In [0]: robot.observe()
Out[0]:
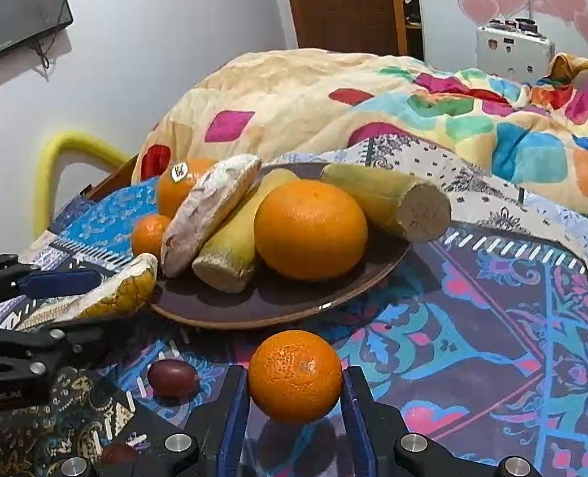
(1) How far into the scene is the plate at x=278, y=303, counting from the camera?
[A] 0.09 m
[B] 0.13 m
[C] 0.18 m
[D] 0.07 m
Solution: C
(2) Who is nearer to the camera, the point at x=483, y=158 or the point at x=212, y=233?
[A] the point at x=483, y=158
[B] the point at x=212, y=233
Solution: B
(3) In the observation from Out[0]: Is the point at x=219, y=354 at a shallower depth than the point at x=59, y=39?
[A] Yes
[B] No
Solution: A
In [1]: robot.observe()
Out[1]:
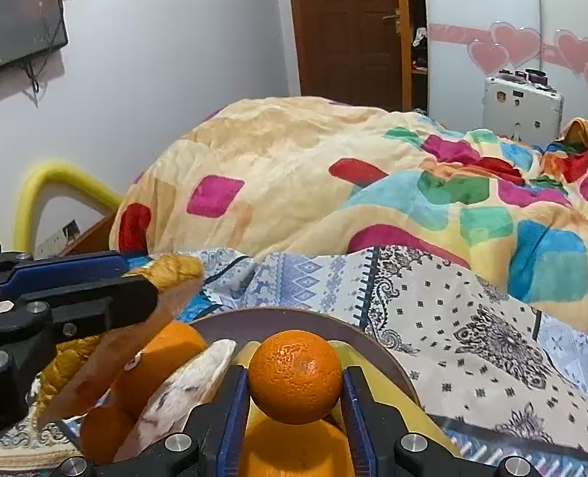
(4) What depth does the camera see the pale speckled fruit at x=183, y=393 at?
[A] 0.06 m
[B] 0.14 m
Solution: B
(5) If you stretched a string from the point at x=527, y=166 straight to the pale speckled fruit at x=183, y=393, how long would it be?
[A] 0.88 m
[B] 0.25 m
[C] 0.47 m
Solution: A
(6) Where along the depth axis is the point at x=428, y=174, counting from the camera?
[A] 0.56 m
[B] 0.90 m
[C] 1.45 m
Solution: A
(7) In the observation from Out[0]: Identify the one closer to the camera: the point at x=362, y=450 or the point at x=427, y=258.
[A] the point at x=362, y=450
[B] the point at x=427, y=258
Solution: A
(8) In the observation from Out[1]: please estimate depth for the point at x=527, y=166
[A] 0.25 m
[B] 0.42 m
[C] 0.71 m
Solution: C
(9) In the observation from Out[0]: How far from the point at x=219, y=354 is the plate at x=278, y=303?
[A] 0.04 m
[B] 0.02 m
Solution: A
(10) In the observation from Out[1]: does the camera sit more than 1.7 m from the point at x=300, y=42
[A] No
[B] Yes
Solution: B
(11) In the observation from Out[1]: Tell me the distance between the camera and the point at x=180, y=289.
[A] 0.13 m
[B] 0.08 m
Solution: A
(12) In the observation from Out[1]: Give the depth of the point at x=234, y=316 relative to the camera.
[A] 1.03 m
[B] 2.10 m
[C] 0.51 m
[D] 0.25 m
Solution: D
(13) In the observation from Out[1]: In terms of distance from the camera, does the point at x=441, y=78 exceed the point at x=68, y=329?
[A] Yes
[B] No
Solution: A
